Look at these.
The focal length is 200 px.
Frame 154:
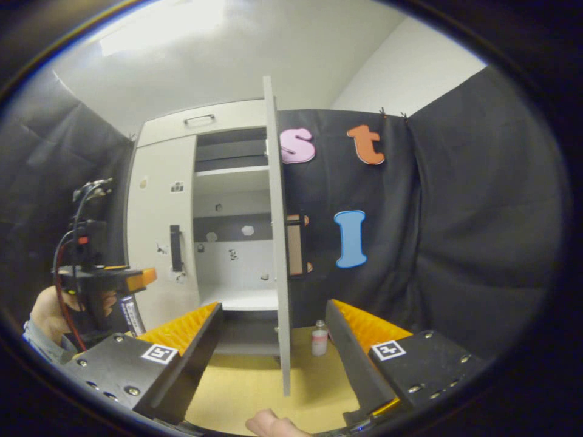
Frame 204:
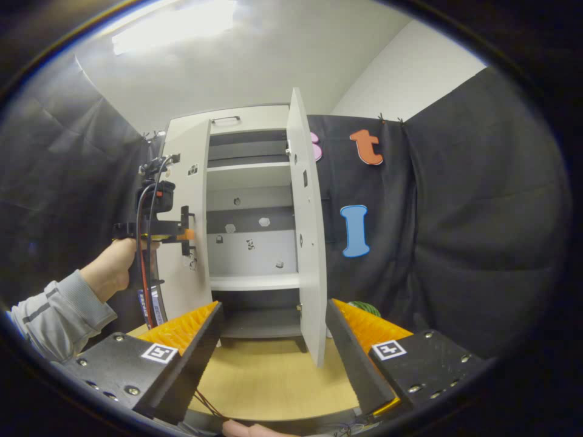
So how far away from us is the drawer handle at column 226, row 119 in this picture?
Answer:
67.0 cm
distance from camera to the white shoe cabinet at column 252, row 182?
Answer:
86.2 cm
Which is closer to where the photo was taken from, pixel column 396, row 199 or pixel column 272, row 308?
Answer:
Pixel column 272, row 308
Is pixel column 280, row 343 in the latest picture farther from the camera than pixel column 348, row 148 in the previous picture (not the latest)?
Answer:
Nope
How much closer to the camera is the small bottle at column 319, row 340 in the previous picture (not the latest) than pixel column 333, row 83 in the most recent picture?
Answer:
122.3 cm
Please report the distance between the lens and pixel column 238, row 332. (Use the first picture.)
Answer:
66.8 cm
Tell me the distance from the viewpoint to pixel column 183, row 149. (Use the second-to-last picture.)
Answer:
53.8 cm
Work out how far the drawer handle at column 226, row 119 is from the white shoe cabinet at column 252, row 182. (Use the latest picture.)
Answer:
34.3 cm
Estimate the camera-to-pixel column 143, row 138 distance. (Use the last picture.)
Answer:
94.2 cm
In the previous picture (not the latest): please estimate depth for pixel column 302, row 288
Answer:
94.7 cm
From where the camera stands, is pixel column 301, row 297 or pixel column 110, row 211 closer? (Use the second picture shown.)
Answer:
Pixel column 301, row 297
